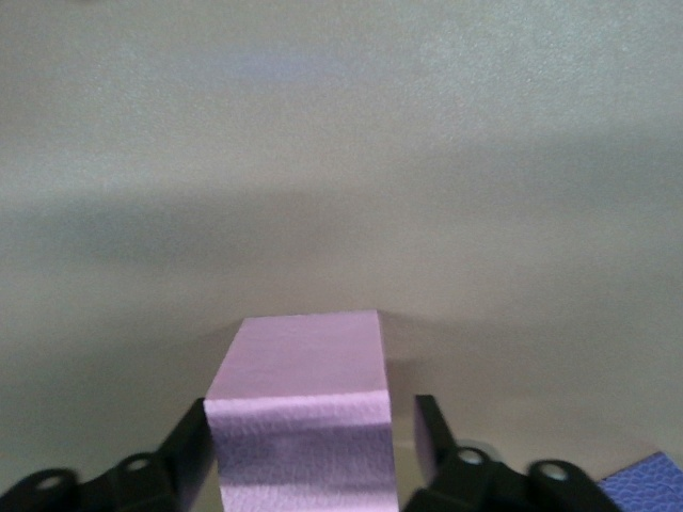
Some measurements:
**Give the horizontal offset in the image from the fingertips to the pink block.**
0.3cm left, more or less.

